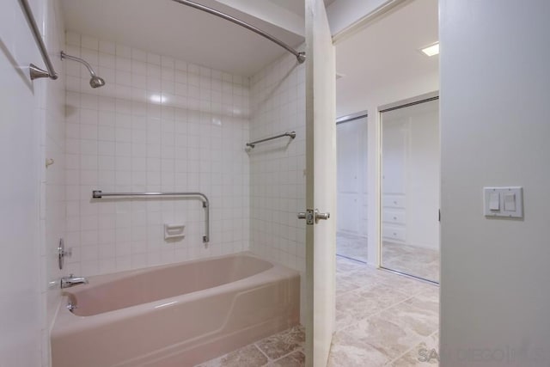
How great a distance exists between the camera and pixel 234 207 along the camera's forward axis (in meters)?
2.52

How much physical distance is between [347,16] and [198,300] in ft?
6.64

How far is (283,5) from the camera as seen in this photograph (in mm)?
1717

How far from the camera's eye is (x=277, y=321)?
5.81 ft

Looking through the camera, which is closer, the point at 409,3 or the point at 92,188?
the point at 409,3

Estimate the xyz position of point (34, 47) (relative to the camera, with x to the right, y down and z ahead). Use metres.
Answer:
(-0.92, -0.52, 0.93)

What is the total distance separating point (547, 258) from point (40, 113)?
1975mm

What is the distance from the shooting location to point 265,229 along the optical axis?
236cm

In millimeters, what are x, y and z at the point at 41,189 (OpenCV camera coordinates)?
(-1015, 26, 1049)

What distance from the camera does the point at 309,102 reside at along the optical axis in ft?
3.48

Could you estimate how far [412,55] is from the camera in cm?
231

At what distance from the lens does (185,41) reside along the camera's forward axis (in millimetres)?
1928

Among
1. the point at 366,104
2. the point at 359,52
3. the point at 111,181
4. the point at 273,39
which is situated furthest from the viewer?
the point at 366,104

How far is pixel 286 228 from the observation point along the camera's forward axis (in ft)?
6.86

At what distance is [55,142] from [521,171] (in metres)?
2.17

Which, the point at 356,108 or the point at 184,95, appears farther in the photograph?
the point at 356,108

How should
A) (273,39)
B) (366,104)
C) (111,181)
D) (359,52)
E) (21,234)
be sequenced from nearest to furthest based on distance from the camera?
(21,234) → (273,39) → (111,181) → (359,52) → (366,104)

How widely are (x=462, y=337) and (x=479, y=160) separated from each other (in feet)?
2.26

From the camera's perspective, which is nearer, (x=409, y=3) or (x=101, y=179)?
(x=409, y=3)

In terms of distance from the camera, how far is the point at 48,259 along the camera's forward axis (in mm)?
1133

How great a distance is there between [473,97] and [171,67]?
2222 millimetres

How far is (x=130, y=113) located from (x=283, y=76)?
4.37ft

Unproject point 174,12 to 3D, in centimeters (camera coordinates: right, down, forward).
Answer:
(-67, -113, 160)
